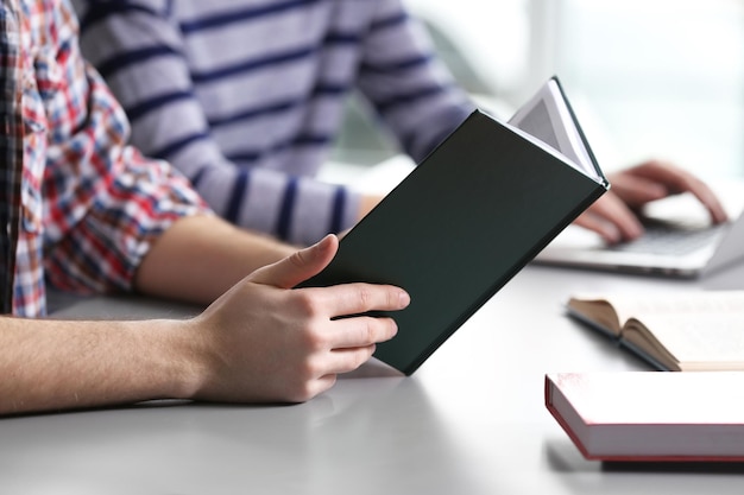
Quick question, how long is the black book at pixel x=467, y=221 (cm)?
20.5 cm
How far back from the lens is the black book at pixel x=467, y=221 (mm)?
1170 mm
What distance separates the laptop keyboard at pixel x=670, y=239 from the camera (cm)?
168.0 cm
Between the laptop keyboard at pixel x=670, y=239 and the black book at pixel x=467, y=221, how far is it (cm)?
55.7 cm
